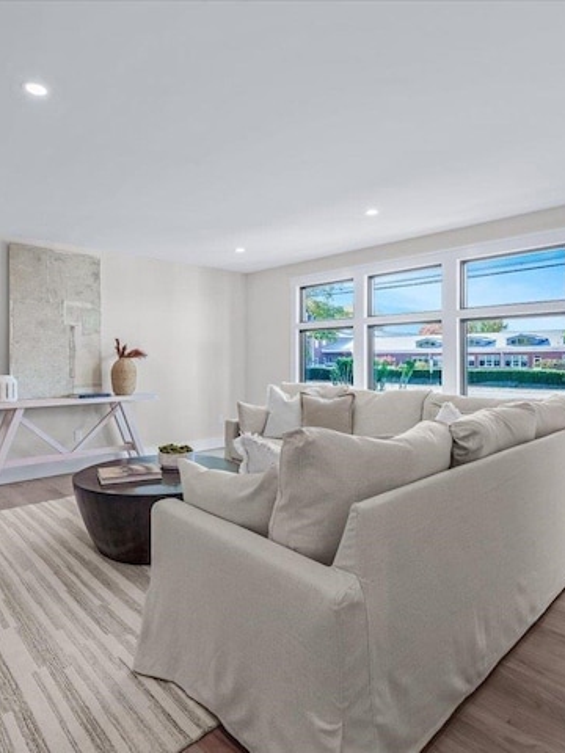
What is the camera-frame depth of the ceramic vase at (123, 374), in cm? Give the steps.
Edges: (123, 357), (123, 395)
Real size parallel to the image plane: about 39.6 cm
Size in pixels = 395 - 357 = 38 px
Focal length: about 460 px
Distance = focal length * real size / size in pixels = 460 * 39.6 / 38 = 479.4 cm
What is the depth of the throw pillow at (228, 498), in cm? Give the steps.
Edges: (181, 486), (275, 496)
Real size parallel to the image plane: about 31.6 cm
Size in pixels = sqrt((275 - 181)^2 + (496 - 486)^2) = 95 px
Distance = focal length * real size / size in pixels = 460 * 31.6 / 95 = 153.0 cm
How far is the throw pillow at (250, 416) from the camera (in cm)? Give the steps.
Edges: (242, 401), (242, 434)
Real size parallel to the image plane: about 30.6 cm
Size in pixels = 434 - 401 = 33 px
Distance = focal length * real size / size in pixels = 460 * 30.6 / 33 = 426.5 cm
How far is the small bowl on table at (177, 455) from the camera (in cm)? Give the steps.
Edges: (157, 454), (192, 454)
Real size parallel to the image plane: about 23.4 cm
Size in pixels = 192 - 157 = 35 px
Distance = focal length * real size / size in pixels = 460 * 23.4 / 35 = 307.5 cm
